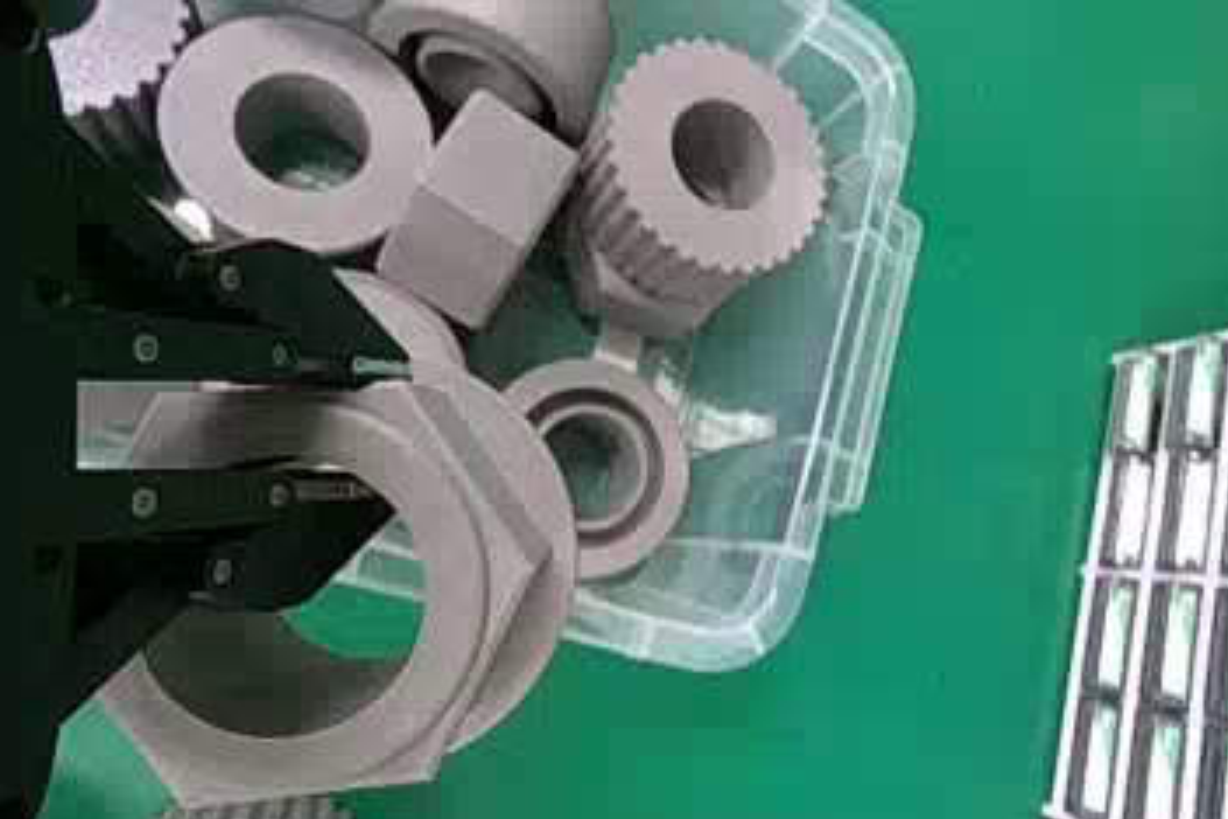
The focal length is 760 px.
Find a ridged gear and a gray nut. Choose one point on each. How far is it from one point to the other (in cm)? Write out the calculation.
Ridged gear: pixel (697, 208), depth ≈ 31.9 cm
Gray nut: pixel (498, 176), depth ≈ 29.9 cm
Gap in the image plane ≈ 7.9 cm
Depth gap = 31.9 − 29.9 = 2.0 cm
Total distance = √(gap in the image plane² + depth gap²) = √(7.9² + 2.0²) = 8.1 cm
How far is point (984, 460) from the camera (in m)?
0.509
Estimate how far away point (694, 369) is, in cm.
41.8
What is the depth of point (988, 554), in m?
0.501
